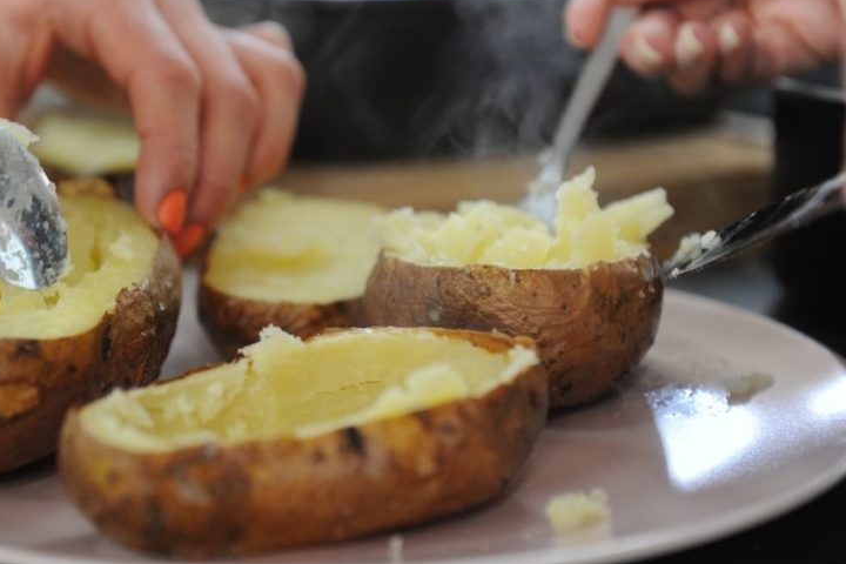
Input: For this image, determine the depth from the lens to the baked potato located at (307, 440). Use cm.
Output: Approx. 40.5 cm.
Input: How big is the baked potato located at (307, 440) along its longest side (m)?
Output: Approx. 0.101 m.
